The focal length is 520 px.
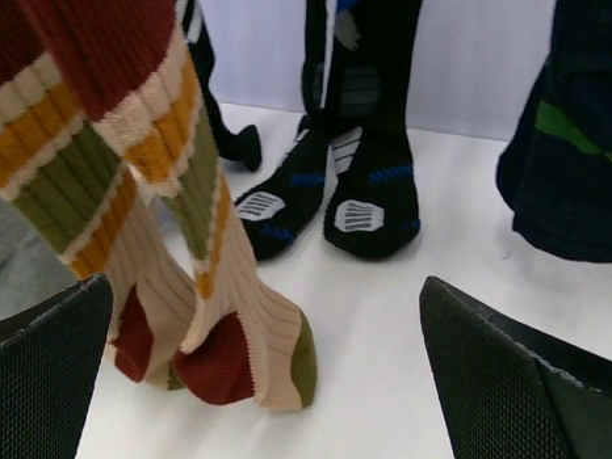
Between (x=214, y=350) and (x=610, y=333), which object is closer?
(x=214, y=350)

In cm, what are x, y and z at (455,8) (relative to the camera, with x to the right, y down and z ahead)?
(15.6, -23.2, 54.6)

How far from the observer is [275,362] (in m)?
0.301

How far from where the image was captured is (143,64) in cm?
14.1

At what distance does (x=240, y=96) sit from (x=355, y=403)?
52.8cm

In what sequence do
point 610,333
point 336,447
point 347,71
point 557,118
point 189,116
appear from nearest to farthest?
point 189,116 → point 557,118 → point 336,447 → point 610,333 → point 347,71

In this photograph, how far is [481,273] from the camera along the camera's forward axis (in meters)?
0.425

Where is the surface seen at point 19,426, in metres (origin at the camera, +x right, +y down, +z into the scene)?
(-0.054, 0.037, 0.093)

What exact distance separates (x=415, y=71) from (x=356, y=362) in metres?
0.374

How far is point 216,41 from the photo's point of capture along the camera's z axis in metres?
0.712

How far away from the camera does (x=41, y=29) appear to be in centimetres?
11.8

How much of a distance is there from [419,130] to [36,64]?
0.509m

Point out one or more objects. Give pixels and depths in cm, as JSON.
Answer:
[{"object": "striped socks", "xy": [198, 206], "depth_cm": 17.7}]

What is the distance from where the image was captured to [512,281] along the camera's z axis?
0.416m

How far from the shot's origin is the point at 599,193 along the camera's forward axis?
0.281 m

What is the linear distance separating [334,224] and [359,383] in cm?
15.9

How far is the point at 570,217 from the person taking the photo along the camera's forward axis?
0.300m
